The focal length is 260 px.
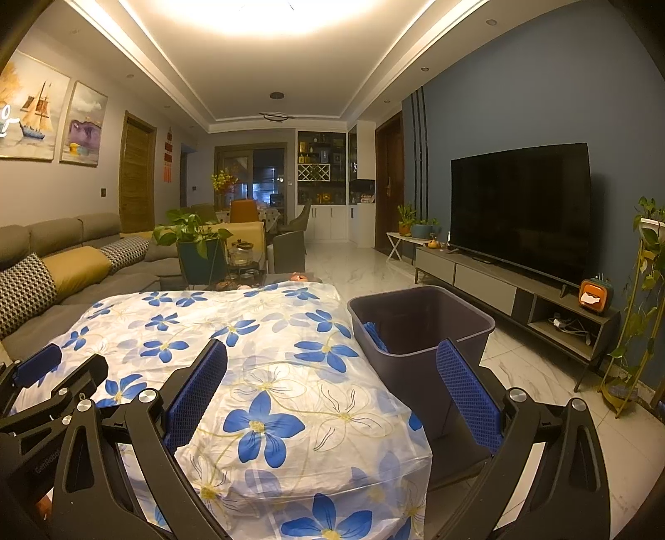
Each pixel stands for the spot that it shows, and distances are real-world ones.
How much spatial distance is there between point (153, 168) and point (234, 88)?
1.667 meters

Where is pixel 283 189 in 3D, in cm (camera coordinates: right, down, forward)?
(-93.9, -167.2, 496.2)

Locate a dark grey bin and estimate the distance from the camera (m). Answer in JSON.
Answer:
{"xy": [419, 332], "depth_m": 0.574}

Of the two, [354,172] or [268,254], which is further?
[354,172]

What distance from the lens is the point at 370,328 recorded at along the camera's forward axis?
1.340 feet

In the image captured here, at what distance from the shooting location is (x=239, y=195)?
4.847 meters

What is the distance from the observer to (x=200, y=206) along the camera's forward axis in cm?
289.7

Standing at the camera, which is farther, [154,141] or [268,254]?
[154,141]

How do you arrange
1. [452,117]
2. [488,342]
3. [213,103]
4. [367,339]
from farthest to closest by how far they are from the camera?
[213,103], [452,117], [488,342], [367,339]

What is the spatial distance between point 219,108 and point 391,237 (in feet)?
12.170

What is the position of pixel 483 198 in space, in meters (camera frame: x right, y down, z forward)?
(1.246, -0.598, 1.762)

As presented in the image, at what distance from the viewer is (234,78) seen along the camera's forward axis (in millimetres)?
2604

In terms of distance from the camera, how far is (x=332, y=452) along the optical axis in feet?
0.781

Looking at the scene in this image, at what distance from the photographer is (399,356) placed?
1.076 ft

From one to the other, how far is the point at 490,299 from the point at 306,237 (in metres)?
3.975

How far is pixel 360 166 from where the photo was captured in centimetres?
446.1

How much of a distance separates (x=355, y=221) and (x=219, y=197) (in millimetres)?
2616

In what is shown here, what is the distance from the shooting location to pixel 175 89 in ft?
7.789
